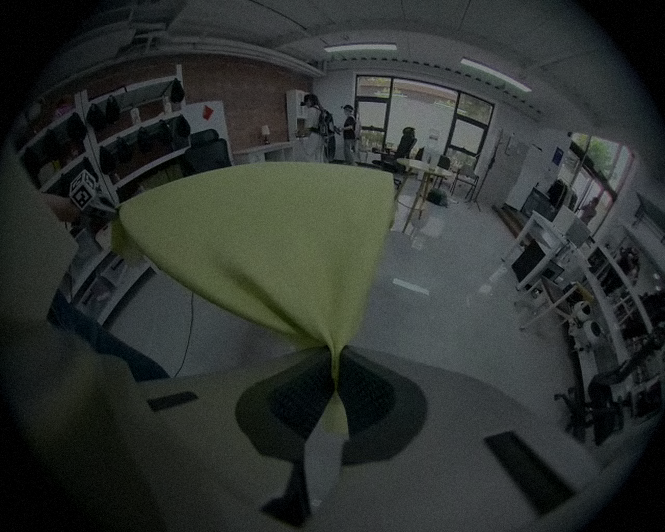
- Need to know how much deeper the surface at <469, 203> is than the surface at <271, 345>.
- 2.48 meters
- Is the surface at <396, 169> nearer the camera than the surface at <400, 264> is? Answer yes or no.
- no
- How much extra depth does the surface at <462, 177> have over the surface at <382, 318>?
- 2.36 meters
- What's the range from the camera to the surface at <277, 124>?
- 3.64 meters
